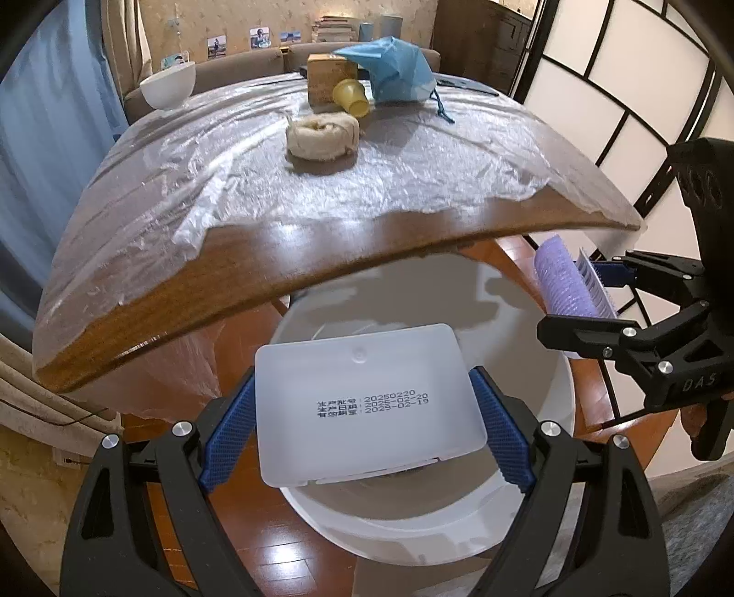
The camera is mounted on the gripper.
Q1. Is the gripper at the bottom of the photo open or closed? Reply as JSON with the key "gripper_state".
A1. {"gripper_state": "open"}

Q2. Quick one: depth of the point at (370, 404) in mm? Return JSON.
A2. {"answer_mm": 90}

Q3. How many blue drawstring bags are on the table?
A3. Just one

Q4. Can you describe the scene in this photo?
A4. A black gripper with blue pads holds a white plastic case with printed dates over a large white tub on a reddish-brown floor. Behind it is a wooden table covered in clear plastic, with a blue bag, a yellow cup and a few other items on it. Another gripper at the right holds something purple.

